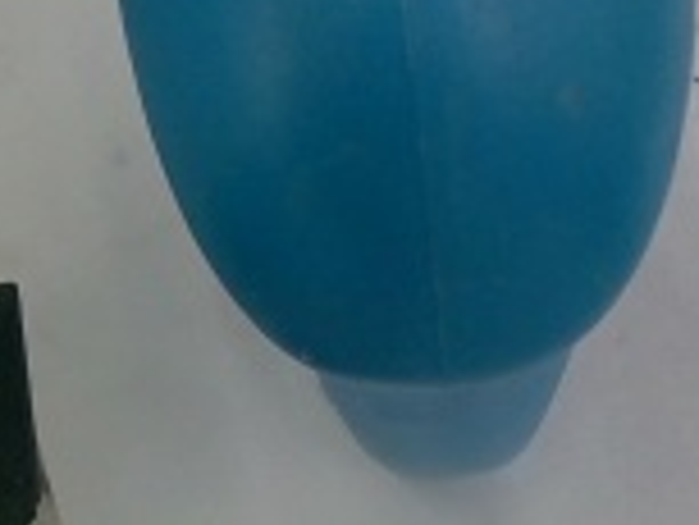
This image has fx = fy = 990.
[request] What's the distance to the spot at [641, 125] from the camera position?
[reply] 8.2 centimetres
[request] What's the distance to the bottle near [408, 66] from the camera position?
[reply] 7.6 centimetres
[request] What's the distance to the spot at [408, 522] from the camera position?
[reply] 22.6 centimetres
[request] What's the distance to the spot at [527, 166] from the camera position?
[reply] 7.9 centimetres
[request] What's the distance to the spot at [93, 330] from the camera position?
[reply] 24.7 centimetres
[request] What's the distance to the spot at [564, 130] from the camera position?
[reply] 7.9 centimetres
